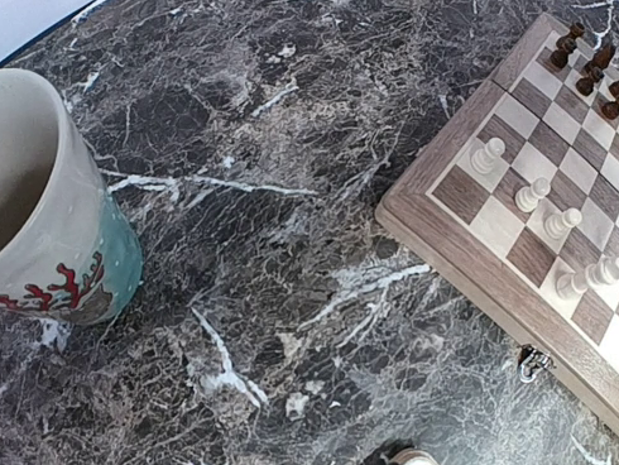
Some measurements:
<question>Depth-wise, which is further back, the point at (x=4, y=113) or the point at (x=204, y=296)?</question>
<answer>point at (x=204, y=296)</answer>
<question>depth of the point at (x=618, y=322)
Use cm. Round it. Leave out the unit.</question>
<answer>24</answer>
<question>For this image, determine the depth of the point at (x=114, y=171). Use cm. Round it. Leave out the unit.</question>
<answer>28</answer>
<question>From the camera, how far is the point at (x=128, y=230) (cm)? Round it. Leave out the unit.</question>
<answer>23</answer>
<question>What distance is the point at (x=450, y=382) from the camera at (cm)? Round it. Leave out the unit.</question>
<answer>25</answer>
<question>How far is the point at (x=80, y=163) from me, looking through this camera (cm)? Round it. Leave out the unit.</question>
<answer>14</answer>
